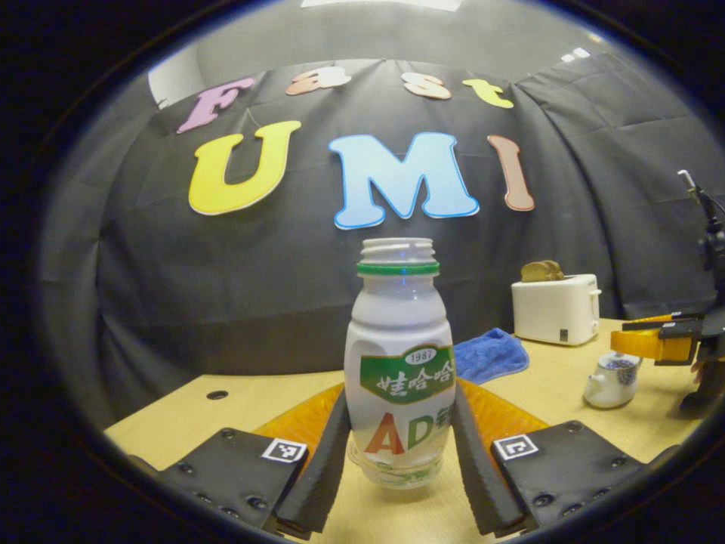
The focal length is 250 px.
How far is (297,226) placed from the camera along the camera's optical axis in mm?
563

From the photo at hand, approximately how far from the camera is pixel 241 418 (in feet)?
1.108

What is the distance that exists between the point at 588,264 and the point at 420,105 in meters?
0.868

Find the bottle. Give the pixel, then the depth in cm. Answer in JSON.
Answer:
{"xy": [399, 363], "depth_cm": 8.8}

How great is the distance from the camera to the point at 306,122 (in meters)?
0.568

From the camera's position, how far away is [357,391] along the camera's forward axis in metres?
0.098

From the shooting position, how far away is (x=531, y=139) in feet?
2.124

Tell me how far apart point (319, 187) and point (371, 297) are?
543 millimetres

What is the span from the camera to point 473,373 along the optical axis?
0.395m

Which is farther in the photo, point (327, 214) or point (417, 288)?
point (327, 214)

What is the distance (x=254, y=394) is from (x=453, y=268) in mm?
610

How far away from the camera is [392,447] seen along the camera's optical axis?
0.091 meters

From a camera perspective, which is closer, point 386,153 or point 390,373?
point 390,373

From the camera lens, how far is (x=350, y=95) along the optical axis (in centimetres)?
58.5

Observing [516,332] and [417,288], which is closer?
[417,288]

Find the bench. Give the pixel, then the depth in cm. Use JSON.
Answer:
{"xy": [273, 394], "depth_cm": 46.1}

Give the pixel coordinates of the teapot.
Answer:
(612,379)

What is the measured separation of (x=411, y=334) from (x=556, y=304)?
1.742ft

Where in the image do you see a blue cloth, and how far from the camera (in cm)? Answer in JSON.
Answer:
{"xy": [490, 354], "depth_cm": 41.9}

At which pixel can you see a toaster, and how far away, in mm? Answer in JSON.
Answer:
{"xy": [556, 308], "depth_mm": 415}

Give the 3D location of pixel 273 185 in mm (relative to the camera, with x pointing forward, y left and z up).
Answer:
(555, 232, 246)

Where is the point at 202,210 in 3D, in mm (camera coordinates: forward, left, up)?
(533, 443, 187)
